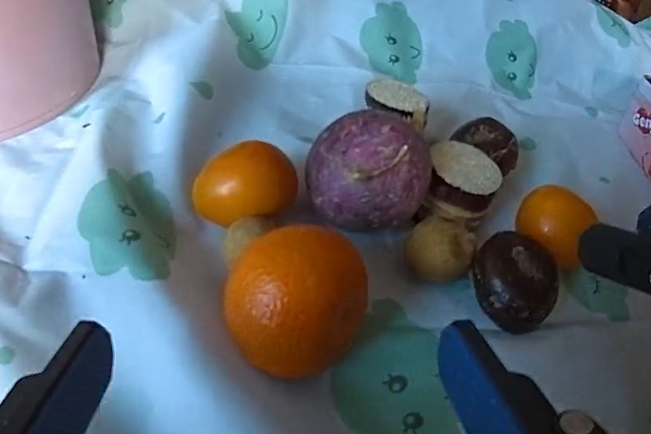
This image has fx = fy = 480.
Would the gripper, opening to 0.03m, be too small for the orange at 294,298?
Yes.
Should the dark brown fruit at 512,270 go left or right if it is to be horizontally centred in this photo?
Left.
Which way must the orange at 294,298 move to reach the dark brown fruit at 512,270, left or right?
Right.
